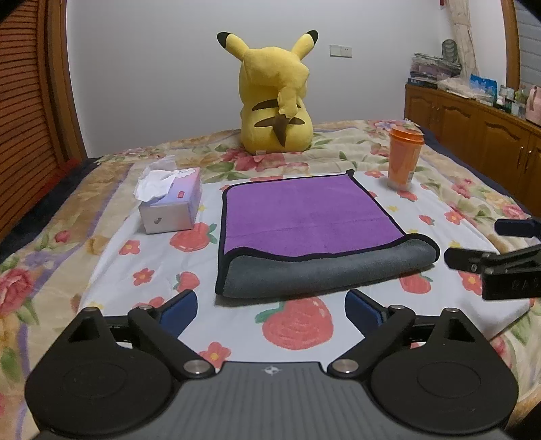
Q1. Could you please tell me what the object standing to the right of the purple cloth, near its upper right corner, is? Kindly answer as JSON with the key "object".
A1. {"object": "orange cup"}

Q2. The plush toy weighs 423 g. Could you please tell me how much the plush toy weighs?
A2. The plush toy weighs 423 g.

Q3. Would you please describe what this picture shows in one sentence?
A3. A black gripper is in front of a purple cloth with a dark border, which lies on a patterned covering with a tissue box, an orange cup and a yellow plush toy around it.

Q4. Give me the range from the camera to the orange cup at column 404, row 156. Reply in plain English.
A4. The camera is separated from the orange cup at column 404, row 156 by 18.0 inches.

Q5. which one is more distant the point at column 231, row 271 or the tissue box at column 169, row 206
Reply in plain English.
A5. Measured from the camera, the farther of the point at column 231, row 271 and the tissue box at column 169, row 206 is the tissue box at column 169, row 206.

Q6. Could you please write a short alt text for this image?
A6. A dark-edged purple cloth lies on a patterned covering in front of a gripper, with a yellow plush toy behind it.

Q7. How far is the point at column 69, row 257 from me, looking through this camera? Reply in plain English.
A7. Seen from the camera, the point at column 69, row 257 lies at a depth of 14.1 inches.

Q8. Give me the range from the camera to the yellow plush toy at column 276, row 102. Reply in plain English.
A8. The yellow plush toy at column 276, row 102 has a depth from the camera of 26.5 inches.

